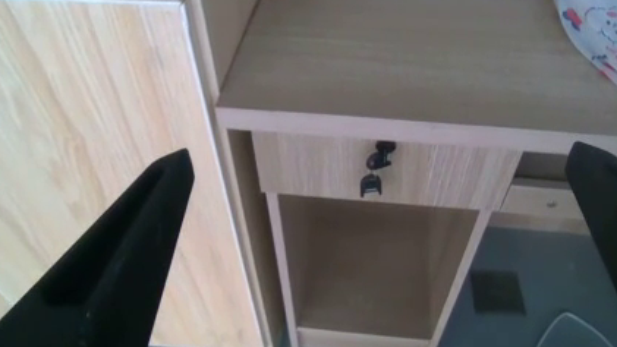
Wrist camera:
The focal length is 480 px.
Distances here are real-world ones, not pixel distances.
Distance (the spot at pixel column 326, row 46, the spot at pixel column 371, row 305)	58 cm.
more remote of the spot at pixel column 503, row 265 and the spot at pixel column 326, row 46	The spot at pixel column 503, row 265.
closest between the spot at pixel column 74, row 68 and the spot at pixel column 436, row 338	The spot at pixel column 74, row 68.
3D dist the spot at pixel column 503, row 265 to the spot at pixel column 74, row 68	101 cm.
